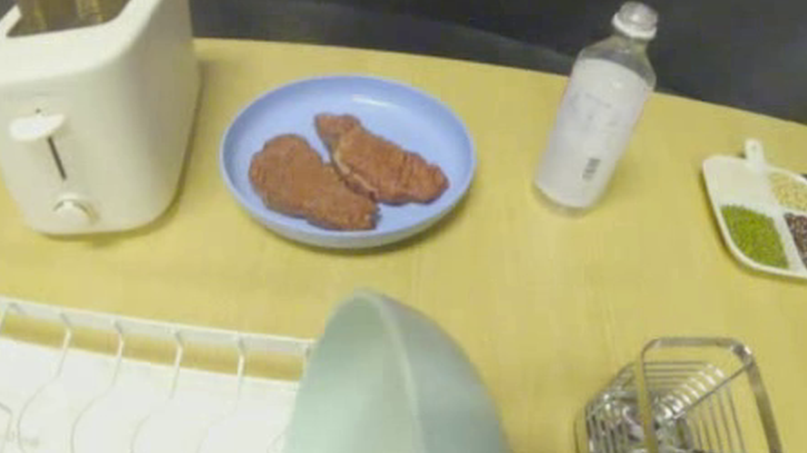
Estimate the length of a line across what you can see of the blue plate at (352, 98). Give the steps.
Real size ≈ 20.3 cm
Edges: (222, 163), (476, 163)
Size in pixels = 476 - 222 = 254 px
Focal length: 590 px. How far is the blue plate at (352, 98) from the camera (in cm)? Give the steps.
Depth = focal length * real size / size in pixels = 590 * 20.3 / 254 = 47.2 cm
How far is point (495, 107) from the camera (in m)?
0.565
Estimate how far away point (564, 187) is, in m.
0.458
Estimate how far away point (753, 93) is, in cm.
72.9
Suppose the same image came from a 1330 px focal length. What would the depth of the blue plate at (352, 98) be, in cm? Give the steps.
Depth = focal length * real size / size in pixels = 1330 * 20.3 / 254 = 106.3 cm
